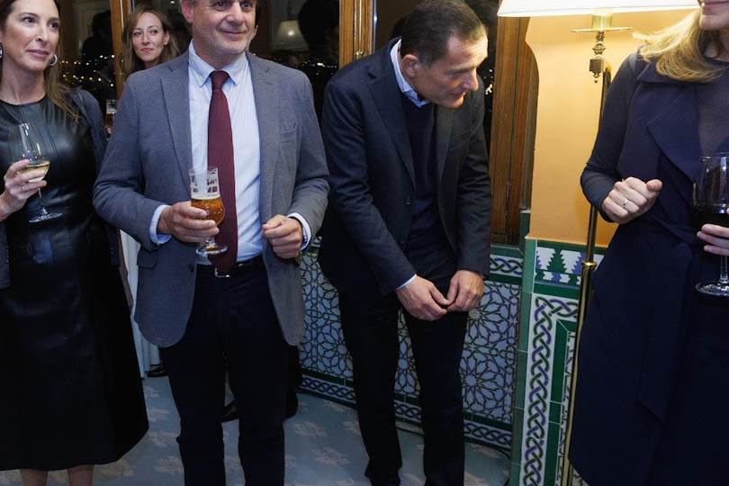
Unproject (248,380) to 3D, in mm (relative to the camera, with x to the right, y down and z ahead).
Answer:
(-321, 370, 1806)

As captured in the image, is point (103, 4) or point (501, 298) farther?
point (103, 4)

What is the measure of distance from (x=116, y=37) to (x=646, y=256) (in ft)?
10.1

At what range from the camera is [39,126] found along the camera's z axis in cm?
162

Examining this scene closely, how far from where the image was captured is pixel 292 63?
3.10m

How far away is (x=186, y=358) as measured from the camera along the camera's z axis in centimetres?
175

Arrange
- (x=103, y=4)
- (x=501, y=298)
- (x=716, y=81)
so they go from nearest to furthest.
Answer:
(x=716, y=81)
(x=501, y=298)
(x=103, y=4)

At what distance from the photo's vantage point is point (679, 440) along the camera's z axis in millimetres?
1502

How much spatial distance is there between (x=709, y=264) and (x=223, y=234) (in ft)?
3.39

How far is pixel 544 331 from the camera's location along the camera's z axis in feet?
7.45

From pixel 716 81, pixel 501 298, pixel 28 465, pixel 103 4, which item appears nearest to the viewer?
pixel 716 81

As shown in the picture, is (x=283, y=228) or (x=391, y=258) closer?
(x=283, y=228)

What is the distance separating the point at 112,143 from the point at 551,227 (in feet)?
4.38

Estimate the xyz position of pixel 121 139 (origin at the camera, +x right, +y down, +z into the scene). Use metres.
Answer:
(-0.62, -0.26, 1.63)

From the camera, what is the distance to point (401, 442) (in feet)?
9.56

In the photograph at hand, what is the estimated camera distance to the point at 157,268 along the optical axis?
1659 mm

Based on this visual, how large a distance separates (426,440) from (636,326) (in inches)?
36.2

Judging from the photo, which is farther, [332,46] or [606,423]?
[332,46]

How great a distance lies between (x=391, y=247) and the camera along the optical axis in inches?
76.4

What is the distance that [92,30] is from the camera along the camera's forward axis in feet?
12.1

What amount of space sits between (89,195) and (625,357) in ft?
4.44

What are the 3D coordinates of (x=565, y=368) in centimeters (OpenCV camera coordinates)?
(59, 38, 225)

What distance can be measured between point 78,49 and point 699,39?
3431 mm
